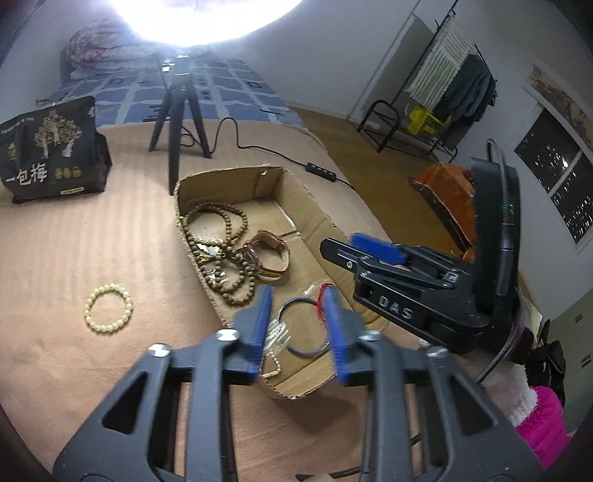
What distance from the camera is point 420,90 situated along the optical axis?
1.401 m

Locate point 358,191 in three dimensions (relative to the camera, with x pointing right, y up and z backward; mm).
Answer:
(324, 224, -1166)

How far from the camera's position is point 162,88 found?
1.790ft

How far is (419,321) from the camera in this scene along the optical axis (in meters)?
0.100

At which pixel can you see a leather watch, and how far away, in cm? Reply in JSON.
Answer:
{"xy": [271, 256], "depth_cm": 29.5}

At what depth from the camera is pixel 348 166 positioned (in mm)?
1310

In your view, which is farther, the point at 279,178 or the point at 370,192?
the point at 370,192

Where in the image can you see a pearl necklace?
(276, 337)

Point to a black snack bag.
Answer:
(52, 148)

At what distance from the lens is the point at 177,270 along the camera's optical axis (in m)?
0.237

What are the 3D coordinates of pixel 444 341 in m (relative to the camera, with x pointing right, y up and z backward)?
(0.076, -0.055, -0.090)

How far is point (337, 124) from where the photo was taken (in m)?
1.753

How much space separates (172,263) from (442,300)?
0.264m

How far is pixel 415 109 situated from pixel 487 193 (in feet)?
7.148

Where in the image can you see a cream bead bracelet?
[108, 310]

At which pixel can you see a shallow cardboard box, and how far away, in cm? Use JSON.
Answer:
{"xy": [297, 182], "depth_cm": 32.1}

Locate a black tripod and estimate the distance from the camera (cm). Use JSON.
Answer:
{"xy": [178, 122], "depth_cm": 26.1}

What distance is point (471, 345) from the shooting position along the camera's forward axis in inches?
3.24

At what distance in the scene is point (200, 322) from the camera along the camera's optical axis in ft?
0.698

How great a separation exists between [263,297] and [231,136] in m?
0.444

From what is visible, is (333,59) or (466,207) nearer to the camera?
(466,207)

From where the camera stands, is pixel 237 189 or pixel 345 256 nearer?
pixel 345 256

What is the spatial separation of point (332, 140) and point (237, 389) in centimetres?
154.4
